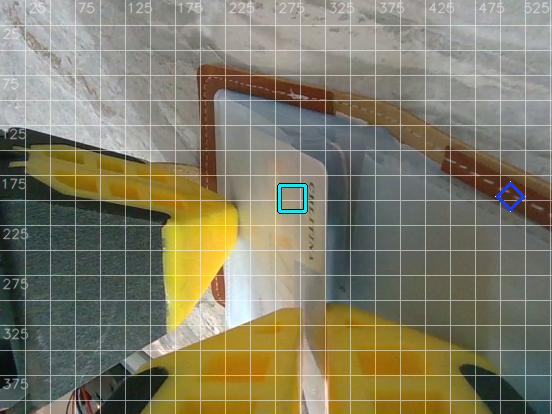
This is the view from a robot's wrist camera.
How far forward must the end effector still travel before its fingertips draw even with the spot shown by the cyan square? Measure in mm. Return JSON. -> {"estimate_mm": 18}
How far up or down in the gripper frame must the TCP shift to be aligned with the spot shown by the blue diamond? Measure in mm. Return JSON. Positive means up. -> {"up_mm": 34}
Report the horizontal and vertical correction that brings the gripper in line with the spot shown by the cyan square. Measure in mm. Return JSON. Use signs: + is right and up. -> {"right_mm": -5, "up_mm": 24}
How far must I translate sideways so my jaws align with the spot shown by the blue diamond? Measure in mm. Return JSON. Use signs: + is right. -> {"right_mm": 39}
